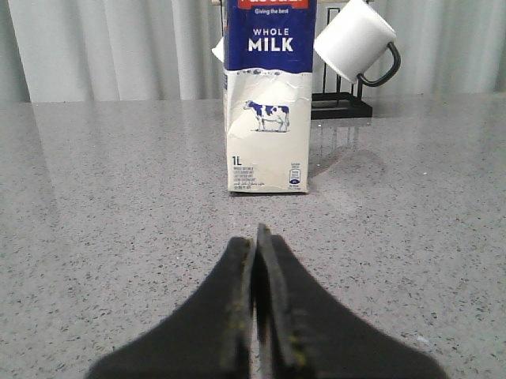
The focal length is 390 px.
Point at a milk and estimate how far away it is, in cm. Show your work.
Location: (269, 35)
Edge pixels: (224, 95), (311, 96)
Size in pixels = sqrt((311 - 224)^2 + (96 - 95)^2) = 87 px
Physical size: about 7.2 cm
Depth = focal length * physical size / size in pixels = 390 * 7.2 / 87 = 32.3 cm
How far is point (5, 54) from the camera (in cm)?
72.7
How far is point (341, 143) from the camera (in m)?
0.488
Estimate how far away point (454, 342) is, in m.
0.196
